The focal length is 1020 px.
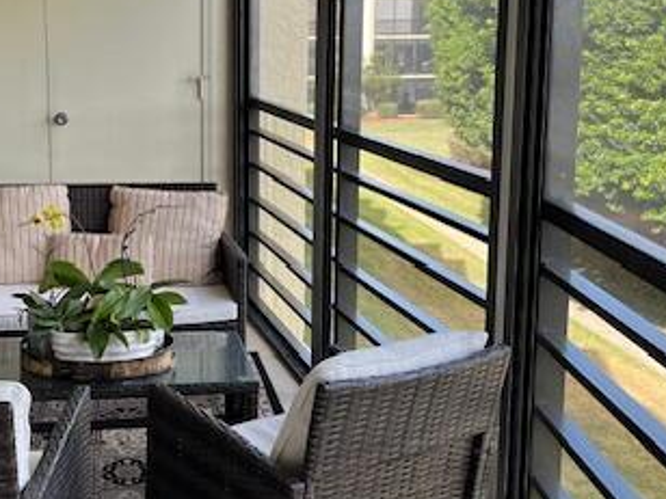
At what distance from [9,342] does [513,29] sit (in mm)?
1734

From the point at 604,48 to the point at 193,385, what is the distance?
4.32ft

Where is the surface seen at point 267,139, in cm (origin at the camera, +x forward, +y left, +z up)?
(480, 31, 52)

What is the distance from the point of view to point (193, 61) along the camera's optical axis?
4978mm

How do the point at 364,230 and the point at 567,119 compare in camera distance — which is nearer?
the point at 567,119

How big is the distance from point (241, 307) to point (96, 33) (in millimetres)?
2064

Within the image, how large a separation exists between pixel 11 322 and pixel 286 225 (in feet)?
4.83

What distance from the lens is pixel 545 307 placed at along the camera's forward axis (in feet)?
7.34

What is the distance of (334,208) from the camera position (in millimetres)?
3583

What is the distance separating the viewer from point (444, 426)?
197cm

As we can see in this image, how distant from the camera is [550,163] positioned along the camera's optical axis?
85.3 inches

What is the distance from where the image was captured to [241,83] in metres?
5.00

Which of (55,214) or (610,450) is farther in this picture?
(55,214)

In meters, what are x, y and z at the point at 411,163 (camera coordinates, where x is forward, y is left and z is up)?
(2.93, -0.22, 0.25)

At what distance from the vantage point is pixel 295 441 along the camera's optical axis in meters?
1.87

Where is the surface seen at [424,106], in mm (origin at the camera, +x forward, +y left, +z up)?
(3210, -284, 448)

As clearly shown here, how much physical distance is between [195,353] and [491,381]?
1167 millimetres

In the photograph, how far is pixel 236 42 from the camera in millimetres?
4963

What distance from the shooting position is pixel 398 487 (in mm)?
1985

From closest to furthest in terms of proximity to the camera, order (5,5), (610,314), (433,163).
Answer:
(610,314), (433,163), (5,5)

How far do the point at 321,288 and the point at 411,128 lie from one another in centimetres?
77

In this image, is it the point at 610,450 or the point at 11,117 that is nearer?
the point at 610,450

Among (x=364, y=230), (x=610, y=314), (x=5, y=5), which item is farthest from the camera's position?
(x=5, y=5)
